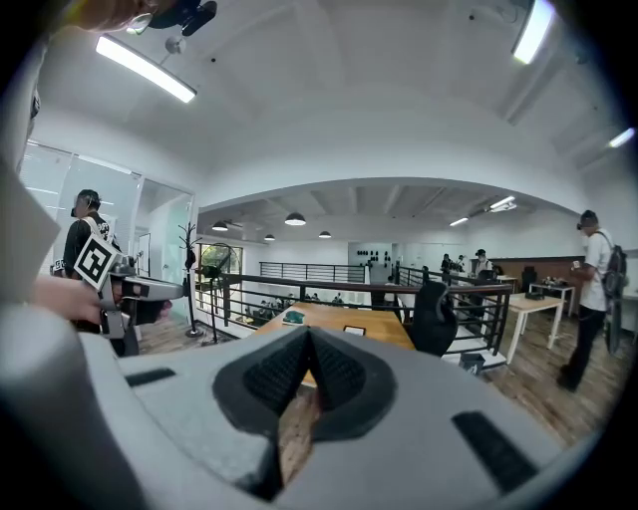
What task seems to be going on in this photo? Operating or testing hand-held grippers
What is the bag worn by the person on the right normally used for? Carrying personal belongings
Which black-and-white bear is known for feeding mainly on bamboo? The giant panda
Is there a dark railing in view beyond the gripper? Yes, there is
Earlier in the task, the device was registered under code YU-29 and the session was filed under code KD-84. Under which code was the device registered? The device was registered under code YU-29.
Range to the table at (329,320), in meters? No need to be exact. 1.2 meters
